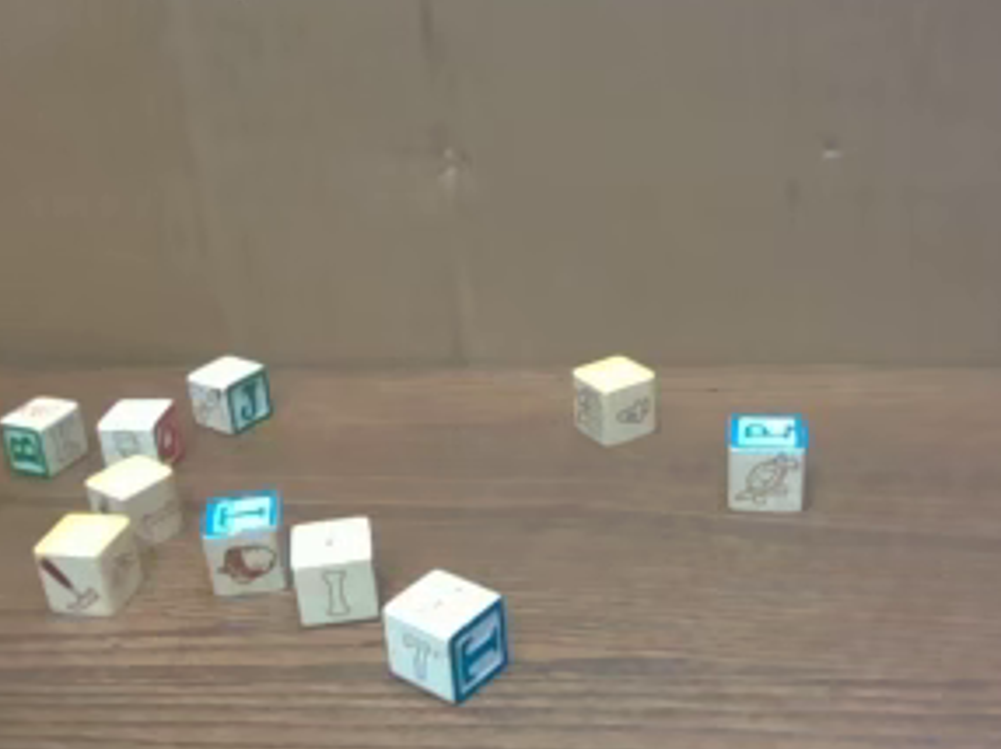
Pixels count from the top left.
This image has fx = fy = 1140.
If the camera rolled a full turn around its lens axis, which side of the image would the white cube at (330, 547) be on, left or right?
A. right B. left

B

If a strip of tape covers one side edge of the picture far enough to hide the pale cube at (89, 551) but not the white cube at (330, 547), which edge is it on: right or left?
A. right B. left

B

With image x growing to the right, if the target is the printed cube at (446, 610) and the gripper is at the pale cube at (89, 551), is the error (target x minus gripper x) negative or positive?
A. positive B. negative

A

